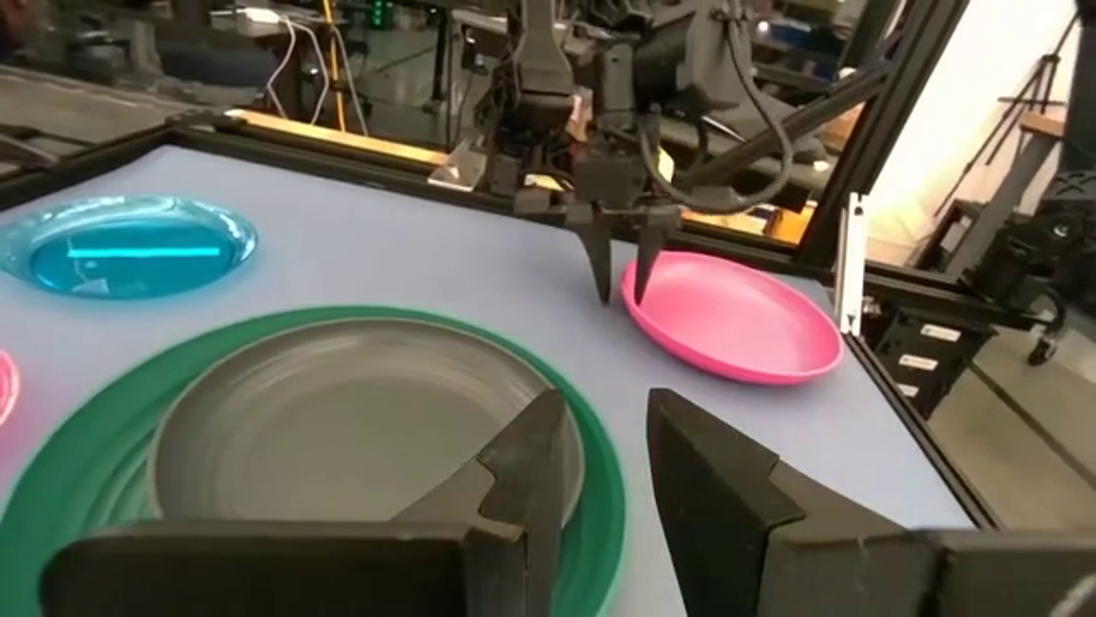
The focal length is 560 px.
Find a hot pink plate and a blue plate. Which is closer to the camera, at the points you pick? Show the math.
Hot pink plate: at (721, 314), depth ≈ 51.5 cm
Blue plate: at (142, 247), depth ≈ 41.4 cm
Compare the depths: 41.4 < 51.5
Answer: blue plate
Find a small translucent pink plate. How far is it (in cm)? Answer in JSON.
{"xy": [9, 376], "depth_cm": 28.1}
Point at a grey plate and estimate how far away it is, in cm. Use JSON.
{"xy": [333, 420], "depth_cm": 28.7}
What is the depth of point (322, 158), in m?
0.61
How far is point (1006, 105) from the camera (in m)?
2.75
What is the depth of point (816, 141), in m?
0.85
